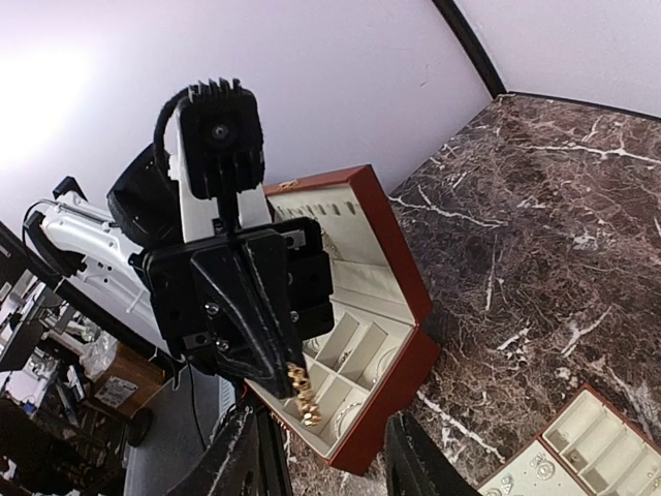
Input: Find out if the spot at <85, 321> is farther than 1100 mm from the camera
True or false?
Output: false
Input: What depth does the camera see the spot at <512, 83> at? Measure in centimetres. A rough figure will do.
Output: Roughly 63 cm from the viewpoint.
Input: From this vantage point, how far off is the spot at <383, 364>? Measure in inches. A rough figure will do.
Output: Somewhere near 16 in.
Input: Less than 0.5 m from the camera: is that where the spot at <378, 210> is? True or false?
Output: true
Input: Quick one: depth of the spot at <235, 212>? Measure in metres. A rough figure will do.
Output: Roughly 0.19 m.
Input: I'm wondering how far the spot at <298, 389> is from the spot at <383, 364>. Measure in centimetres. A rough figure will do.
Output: Roughly 33 cm.
